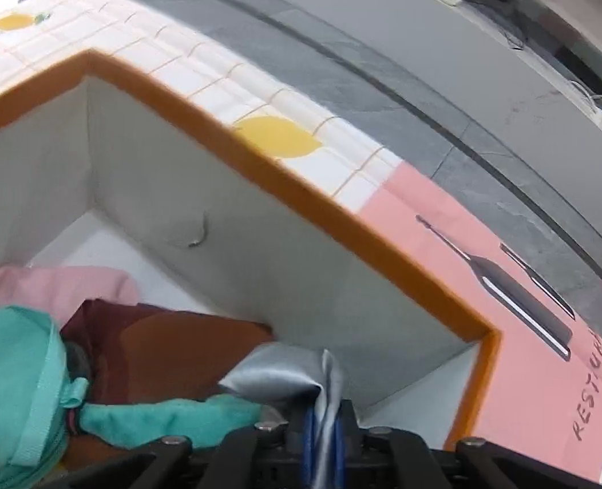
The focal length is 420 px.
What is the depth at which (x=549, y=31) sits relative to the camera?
122.0 centimetres

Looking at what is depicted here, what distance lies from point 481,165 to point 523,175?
0.664 feet

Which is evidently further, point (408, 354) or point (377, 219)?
point (377, 219)

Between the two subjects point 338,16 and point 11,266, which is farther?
point 338,16

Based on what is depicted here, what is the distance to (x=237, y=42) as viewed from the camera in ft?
3.843

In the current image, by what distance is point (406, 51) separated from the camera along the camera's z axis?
133.7 centimetres

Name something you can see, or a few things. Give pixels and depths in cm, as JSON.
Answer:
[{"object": "thin silver cloth", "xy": [277, 374], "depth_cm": 11.2}, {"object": "orange-rimmed bin", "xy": [242, 151], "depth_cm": 15.5}]

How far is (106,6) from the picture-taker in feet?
1.262

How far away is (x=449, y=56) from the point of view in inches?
49.80

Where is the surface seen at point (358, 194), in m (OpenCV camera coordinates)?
(0.042, -0.037, 0.318)

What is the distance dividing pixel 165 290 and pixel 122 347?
0.055m

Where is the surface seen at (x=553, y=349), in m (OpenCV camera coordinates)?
(0.204, 0.080, 0.298)

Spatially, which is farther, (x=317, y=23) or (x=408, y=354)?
(x=317, y=23)

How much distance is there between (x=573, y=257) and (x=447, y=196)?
1.044 metres

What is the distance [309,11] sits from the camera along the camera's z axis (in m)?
1.431

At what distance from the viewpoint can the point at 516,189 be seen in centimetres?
120.6

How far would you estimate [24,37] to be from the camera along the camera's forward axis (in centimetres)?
32.6

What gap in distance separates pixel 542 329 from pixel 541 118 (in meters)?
1.175
